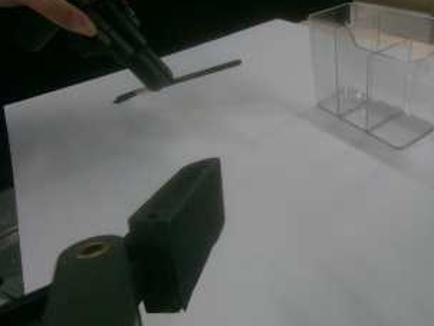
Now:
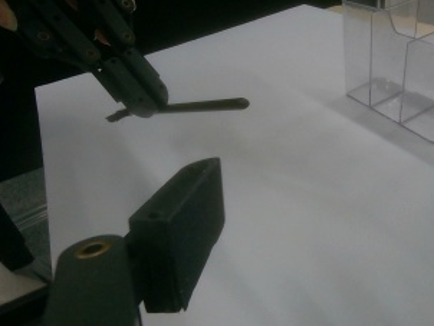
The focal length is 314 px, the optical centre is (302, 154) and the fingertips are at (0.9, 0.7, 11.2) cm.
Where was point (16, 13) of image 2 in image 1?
out of view
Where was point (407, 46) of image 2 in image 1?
[368, 59]
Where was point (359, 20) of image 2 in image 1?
[324, 36]
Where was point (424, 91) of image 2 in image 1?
[387, 99]
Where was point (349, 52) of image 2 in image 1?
[317, 65]
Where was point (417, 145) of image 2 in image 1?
[383, 151]
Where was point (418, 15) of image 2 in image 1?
[379, 29]
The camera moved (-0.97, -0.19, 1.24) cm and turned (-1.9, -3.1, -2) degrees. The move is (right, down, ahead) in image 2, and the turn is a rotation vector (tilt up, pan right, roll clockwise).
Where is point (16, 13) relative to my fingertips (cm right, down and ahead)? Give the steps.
In image 1: out of view, so can't triangulate
Depth ≈ 16.4 cm
Right of the camera ≈ -15.1 cm
Down from the camera ≈ -7.5 cm
Offset = (right, down, depth) - fingertips = (-15.1, -7.5, 16.4) - (0.9, 0.7, 11.2) = (-16.0, -8.2, 5.2) cm
Between the fingers? no
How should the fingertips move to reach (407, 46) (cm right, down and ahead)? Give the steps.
In image 1: (368, 59)
Lens distortion: small
Without the rotation = (368, 59) rotated by (1.9, 3.1, 2) degrees = (390, 49)
Shift in x = 390 - 407 = -17 px
Pixels from centre = 390 - 302 = 88 px
Depth = (focal length × move right - pixels from centre × move ahead) / shift = (314 × (-0.97) - 88 × 1.24) / (-17) = (-304.58 - 109.12) / (-17) = -413.7 / (-17) = 24.3 cm
Right of the camera = (x - centre x) × depth / focal length = (407 - 302) × 24.3 / 314 = 8.1 cm
Down from the camera = (y - centre y) × depth / focal length = (46 - 154) × 24.3 / 314 = -8.4 cm
Offset = (right, down, depth) - fingertips = (8.1, -8.4, 24.3) - (0.9, 0.7, 11.2) = (7.2, -9.1, 13.1) cm
Between the fingers? no
